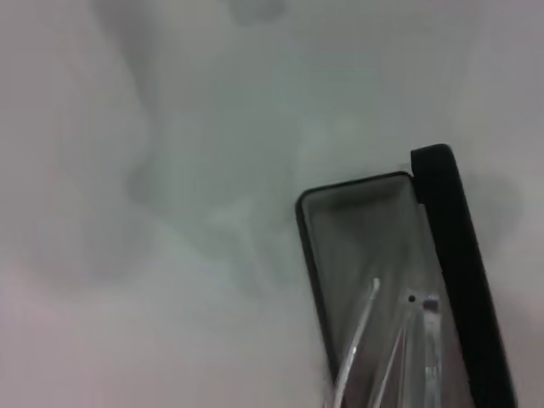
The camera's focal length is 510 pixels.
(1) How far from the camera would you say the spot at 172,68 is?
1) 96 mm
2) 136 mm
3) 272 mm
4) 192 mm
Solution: 3) 272 mm
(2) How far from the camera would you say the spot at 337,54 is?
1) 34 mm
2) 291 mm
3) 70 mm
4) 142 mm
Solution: 2) 291 mm
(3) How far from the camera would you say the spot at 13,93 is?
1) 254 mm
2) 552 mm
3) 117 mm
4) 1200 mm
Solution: 1) 254 mm
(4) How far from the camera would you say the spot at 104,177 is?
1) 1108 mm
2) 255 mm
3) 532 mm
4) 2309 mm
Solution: 2) 255 mm
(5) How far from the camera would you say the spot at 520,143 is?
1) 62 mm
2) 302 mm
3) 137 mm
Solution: 2) 302 mm
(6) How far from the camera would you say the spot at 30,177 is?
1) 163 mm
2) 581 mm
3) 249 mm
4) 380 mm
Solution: 3) 249 mm
